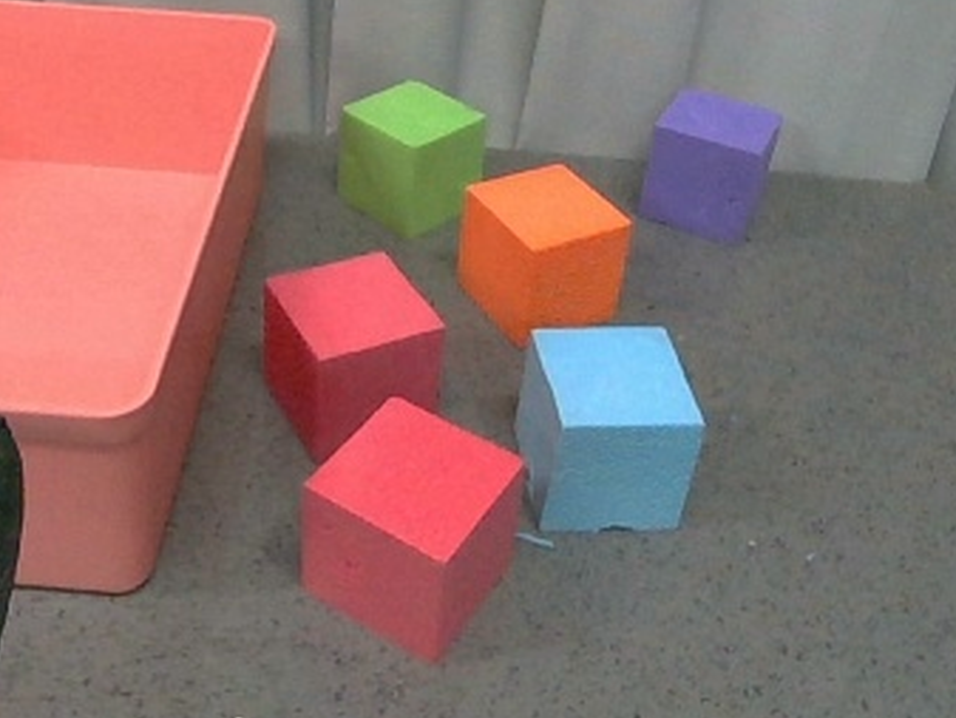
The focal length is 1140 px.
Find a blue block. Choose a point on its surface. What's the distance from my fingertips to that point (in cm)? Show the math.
Where the fingertips would meet: at (495, 460), depth ≈ 10.2 cm
Blue block: at (611, 427), depth ≈ 43.2 cm
Ahead = object depth - fingertip depth = 43.2 - 10.2 = 33.0 cm
Right of the fingertips ≈ 7.8 cm
Down from the fingertips ≈ 4.7 cm
Total distance = √(ahead² + right² + down²) = √(33.0² + 7.8² + 4.7²) = 34.2 cm
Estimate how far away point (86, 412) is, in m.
0.355
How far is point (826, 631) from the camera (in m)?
0.427
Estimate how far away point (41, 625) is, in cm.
41.1
